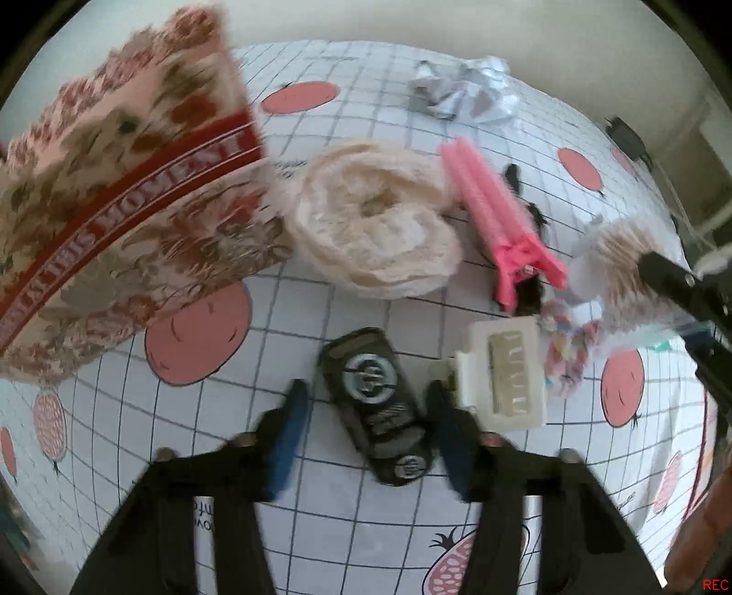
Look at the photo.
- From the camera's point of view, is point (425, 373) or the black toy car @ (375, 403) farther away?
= point (425, 373)
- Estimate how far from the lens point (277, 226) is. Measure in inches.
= 4.5
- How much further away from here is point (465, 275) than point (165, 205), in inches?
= 3.1
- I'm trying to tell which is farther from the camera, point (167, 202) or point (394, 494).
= point (394, 494)
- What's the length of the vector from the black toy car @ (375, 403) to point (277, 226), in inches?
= 3.3
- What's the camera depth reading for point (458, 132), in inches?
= 7.5
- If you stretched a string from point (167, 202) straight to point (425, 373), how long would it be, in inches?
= 5.2
